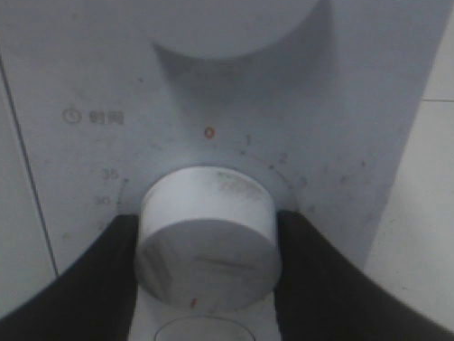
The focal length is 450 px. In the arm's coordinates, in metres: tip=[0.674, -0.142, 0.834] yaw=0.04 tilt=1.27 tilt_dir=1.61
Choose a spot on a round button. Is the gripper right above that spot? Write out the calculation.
Round button: pixel (205, 340)
Where the gripper would land: (205, 245)
Offset right in the image: about 0.003 m
Offset up in the image: about 0.002 m
Image right, in the arm's axes = (cos(yaw), sin(yaw)) = (cos(0.04), sin(0.04)) = (0.999, 0.040)
Image up, in the arm's axes = (-sin(yaw), cos(yaw)) = (-0.040, 0.999)
Move = offset right * image right + offset up * image up = 0.003 * (0.999, 0.040) + 0.002 * (-0.040, 0.999) = (0.003, 0.002) m
Target = tip + move = (0.674, -0.142) + (0.003, 0.002) = (0.677, -0.140) m
Length of the move = sqrt(0.003^2 + 0.002^2) = 0.004 m
Lined up (within 0.02 m)? 0.004 < 0.02, so yes
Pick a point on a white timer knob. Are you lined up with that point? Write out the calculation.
White timer knob: pixel (210, 236)
Where the gripper would land: (205, 245)
Offset right in the image: about 0.001 m
Offset up in the image: about -0.010 m (measured in the arm's xy plane; from this camera angle, the point appears above the landing spot)
Image right, in the arm's axes = (cos(yaw), sin(yaw)) = (cos(0.04), sin(0.04)) = (0.999, 0.040)
Image up, in the arm's axes = (-sin(yaw), cos(yaw)) = (-0.040, 0.999)
Move = offset right * image right + offset up * image up = 0.001 * (0.999, 0.040) + (-0.010) * (-0.040, 0.999) = (0.001, -0.010) m
Target = tip + move = (0.674, -0.142) + (0.001, -0.010) = (0.675, -0.152) m
Length of the move = sqrt(0.001^2 + (-0.010)^2) = 0.010 m
Lined up (within 0.02 m)? 0.010 < 0.02, so yes
